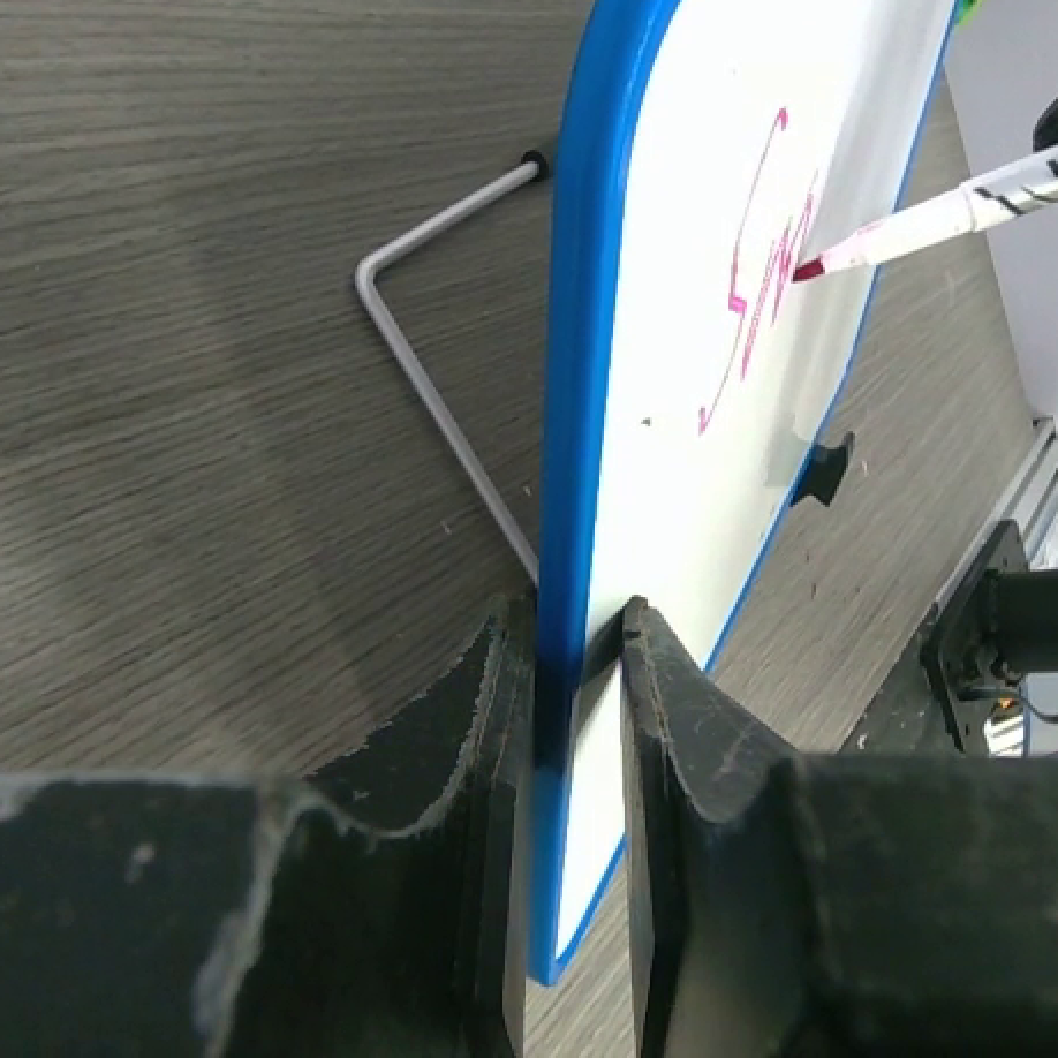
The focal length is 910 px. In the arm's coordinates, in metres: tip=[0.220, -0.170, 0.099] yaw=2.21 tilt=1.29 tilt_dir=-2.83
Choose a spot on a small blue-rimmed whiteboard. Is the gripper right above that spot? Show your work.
Small blue-rimmed whiteboard: pixel (750, 84)
Going straight down, the gripper lands at: (294, 658)
Gap right in the picture ≈ -0.026 m (measured in the arm's xy plane; from this camera angle, the point appears right of the landing spot)
Gap up in the picture ≈ 0.059 m
Picture right, in the arm's axes = (cos(yaw), sin(yaw)) = (cos(2.21), sin(2.21)) = (-0.597, 0.803)
Picture up, in the arm's axes = (-sin(yaw), cos(yaw)) = (-0.803, -0.597)
Move = gap right × picture right + gap up × picture up = -0.026 × (-0.597, 0.803) + 0.059 × (-0.803, -0.597) = (-0.032, -0.056) m
Goal = tip + move = (0.220, -0.170) + (-0.032, -0.056) = (0.188, -0.226) m
Length of the move = √((-0.032)² + (-0.056)²) = 0.064 m
Lined up (within 0.02 m)? 0.064 ≥ 0.02, so no
